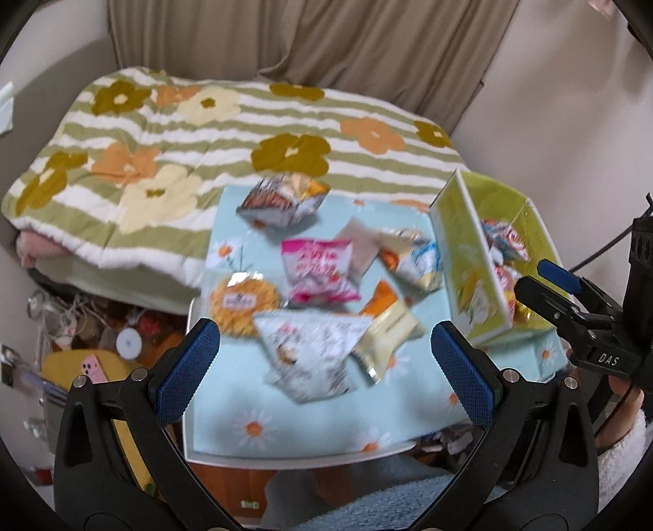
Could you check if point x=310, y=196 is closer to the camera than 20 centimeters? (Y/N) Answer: N
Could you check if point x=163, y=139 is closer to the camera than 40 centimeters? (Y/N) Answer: N
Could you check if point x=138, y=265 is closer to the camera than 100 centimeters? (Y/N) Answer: Y
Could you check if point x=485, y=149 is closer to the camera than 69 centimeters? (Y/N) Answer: N
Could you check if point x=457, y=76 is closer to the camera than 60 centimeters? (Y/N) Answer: N
